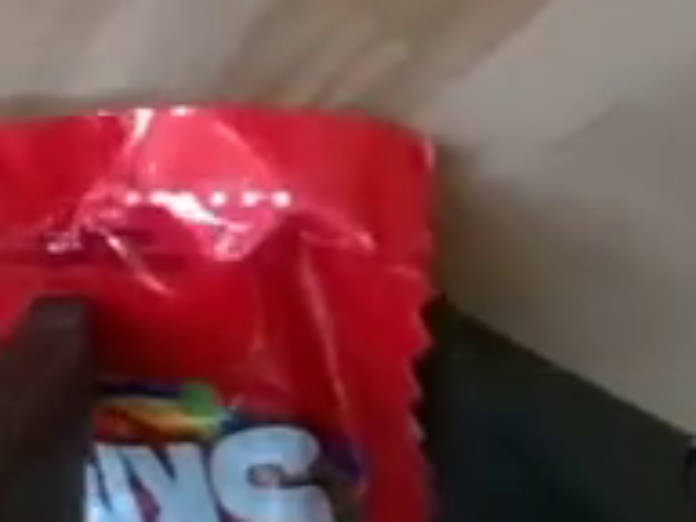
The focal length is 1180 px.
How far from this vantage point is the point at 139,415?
109mm

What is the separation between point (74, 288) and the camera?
10.3 centimetres

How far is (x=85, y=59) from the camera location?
0.332ft

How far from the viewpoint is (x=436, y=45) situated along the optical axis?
0.304 ft

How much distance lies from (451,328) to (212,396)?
0.87 inches

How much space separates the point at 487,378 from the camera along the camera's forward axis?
0.298ft

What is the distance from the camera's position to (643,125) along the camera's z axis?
94 millimetres

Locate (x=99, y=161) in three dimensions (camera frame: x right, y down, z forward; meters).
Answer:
(-0.021, -0.008, 0.098)

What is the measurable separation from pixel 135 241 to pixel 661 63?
1.72 inches

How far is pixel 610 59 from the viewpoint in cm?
9.1

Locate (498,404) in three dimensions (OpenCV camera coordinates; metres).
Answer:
(0.010, 0.010, 0.087)

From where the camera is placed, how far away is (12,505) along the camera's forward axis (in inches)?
2.81

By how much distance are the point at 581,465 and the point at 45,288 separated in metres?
0.050

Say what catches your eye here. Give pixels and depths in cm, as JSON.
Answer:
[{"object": "crinkly red packet", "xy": [146, 389], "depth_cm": 10.8}]
